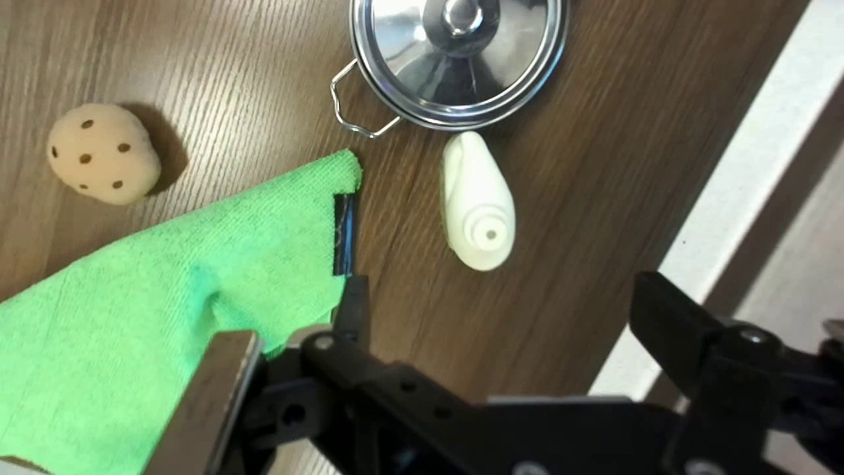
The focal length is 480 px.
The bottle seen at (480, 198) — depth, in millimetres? Around 221mm.
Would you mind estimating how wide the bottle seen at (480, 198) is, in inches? The bottle seen at (480, 198): about 1.3in.
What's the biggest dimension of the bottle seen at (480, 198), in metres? It measures roughly 0.069m.
